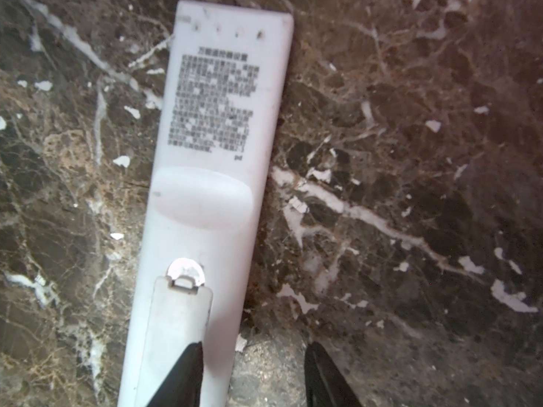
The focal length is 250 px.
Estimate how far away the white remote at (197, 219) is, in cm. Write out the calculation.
Physical size: about 4.7 cm
Edges: (146, 212), (256, 229)
Apparent size = sqrt((256 - 146)^2 + (229 - 212)^2) = 111 px
Depth = focal length * physical size / apparent size = 250 * 4.7 / 111 = 10.6 cm
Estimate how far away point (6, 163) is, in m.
0.130
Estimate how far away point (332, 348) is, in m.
0.119
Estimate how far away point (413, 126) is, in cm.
11.0
